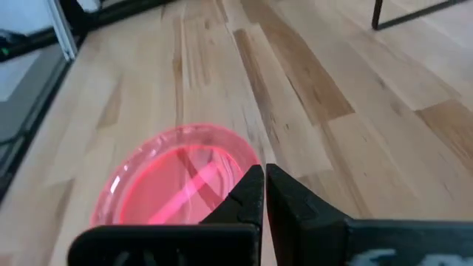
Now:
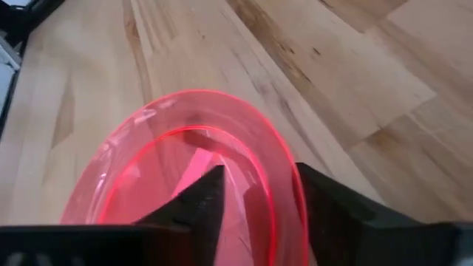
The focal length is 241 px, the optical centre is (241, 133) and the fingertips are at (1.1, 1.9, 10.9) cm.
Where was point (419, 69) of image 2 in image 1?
[330, 154]
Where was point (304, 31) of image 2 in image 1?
[284, 111]
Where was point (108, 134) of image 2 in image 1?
[147, 134]
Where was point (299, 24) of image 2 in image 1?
[283, 106]
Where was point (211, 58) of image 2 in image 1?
[227, 107]
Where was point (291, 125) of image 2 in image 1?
[261, 162]
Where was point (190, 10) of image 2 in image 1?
[222, 71]
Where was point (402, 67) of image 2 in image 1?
[324, 152]
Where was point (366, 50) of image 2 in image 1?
[311, 135]
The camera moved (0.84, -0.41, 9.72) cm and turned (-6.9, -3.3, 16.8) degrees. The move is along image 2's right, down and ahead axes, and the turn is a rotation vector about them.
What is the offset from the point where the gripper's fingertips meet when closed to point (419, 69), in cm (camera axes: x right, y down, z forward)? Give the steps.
Same point in image 1: (330, 154)
Lens distortion: small
Without the rotation = (330, 154) rotated by (6.9, 3.3, -16.8) degrees = (344, 96)
Disparity in x = 344 − 419 = -75 px
Pixels from centre = 344 − 241 = 103 px
Depth = (focal length × move right − pixels from centre × move ahead) / disparity = (241 × 0.84 − 103 × 9.72) / (-75) = (202.44 − 1001.16) / (-75) = -798.72 / (-75) = 10.6 cm
Right of the camera = (x − centre x) × depth / focal length = (419 − 241) × 10.6 / 241 = 7.8 cm
Down from the camera = (y − centre y) × depth / focal length = (69 − 133) × 10.6 / 241 = -2.8 cm
From the fingertips = (right, down, depth) − fingertips = (7.8, -2.8, 10.6) − (1.1, 1.9, 10.9) = (6.7, -4.7, -0.3) cm
Is that point where the fingertips would close? no
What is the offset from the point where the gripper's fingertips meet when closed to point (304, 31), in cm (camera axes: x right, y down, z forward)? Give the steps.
Same point in image 1: (284, 111)
Lens distortion: small
Without the rotation = (284, 111) rotated by (6.9, 3.3, -16.8) degrees = (287, 67)
Disparity in y = 67 − 31 = 36 px
Pixels from centre = 67 − 133 = -66 px
Depth = (focal length × move down − pixels from centre × move ahead) / disparity = (241 × (-0.41) − (-66) × 9.72) / 36 = (-98.81 − (-641.52)) / 36 = 542.71 / 36 = 15.1 cm
Right of the camera = (x − centre x) × depth / focal length = (304 − 241) × 15.1 / 241 = 3.9 cm
Down from the camera = (y − centre y) × depth / focal length = (31 − 133) × 15.1 / 241 = -6.4 cm
From the fingertips = (right, down, depth) − fingertips = (3.9, -6.4, 15.1) − (1.1, 1.9, 10.9) = (2.8, -8.3, 4.2) cm
Is that point where the fingertips would close? no
